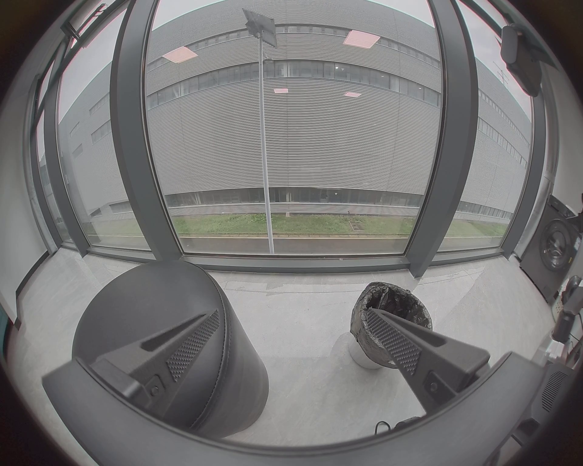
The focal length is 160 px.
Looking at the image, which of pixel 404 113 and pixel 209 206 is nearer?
pixel 404 113

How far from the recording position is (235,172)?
0.650 m

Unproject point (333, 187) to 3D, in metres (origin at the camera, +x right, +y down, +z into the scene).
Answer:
(0.188, -0.210, 0.678)

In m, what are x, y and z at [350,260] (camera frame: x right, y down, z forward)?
(0.331, 0.148, 0.853)

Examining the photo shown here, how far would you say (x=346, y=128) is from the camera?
543 mm

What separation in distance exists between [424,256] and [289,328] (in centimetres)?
78.1

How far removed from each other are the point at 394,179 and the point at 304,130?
0.469 metres

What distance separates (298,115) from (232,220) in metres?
0.568

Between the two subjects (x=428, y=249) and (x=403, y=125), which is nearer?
(x=403, y=125)

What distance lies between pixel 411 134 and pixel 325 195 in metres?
0.500

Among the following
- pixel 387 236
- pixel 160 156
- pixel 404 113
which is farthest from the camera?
pixel 387 236

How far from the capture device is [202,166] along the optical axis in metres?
0.630

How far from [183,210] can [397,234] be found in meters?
1.202

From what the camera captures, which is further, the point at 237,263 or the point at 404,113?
the point at 237,263

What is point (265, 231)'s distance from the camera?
31.77 inches

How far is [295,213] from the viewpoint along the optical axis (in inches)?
29.51

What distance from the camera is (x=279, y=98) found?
1.600 ft

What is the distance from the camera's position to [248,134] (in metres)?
0.566

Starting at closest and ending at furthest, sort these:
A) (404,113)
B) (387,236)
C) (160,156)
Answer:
(404,113)
(160,156)
(387,236)

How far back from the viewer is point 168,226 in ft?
2.480

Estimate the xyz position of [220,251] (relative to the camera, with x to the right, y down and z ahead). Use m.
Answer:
(-0.421, 0.107, 0.884)

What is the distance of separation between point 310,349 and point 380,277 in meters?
0.548

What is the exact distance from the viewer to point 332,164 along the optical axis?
0.625m
